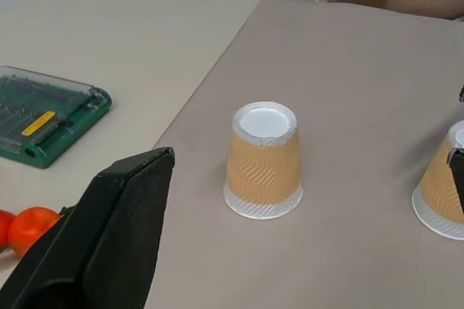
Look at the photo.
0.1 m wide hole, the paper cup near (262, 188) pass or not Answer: Yep.
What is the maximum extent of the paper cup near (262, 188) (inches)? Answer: 4.0 in.
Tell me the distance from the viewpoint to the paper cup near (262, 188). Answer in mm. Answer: 353 mm.
